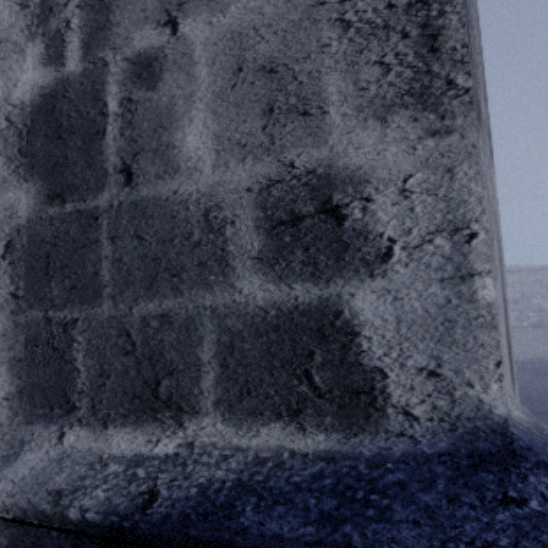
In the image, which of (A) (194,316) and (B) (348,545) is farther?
(A) (194,316)

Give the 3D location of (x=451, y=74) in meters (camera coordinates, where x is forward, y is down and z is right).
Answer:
(1.25, -0.43, 0.38)

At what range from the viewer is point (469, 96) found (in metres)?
1.23

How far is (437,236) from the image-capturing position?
4.06 feet

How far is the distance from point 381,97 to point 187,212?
1.89ft

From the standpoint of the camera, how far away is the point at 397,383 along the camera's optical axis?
1.25 metres

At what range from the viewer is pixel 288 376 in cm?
136

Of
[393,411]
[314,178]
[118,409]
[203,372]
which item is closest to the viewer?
[393,411]

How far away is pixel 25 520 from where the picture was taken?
1455 millimetres

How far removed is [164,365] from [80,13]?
3.86 feet

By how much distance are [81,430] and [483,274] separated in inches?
45.0

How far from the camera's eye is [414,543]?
41.8 inches

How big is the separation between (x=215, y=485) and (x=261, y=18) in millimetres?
1172

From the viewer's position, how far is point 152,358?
1.53 m

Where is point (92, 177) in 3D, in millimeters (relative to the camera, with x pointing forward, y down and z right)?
(1678, -298, -559)

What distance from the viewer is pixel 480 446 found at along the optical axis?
1.15 meters

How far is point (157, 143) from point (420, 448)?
104cm

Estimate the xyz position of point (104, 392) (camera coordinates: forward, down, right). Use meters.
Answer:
(1.60, 0.34, -0.49)

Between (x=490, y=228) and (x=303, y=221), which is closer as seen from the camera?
(x=490, y=228)

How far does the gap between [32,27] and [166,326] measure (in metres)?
1.20

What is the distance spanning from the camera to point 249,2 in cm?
148

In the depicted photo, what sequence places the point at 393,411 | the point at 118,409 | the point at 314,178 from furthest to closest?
the point at 118,409 > the point at 314,178 > the point at 393,411
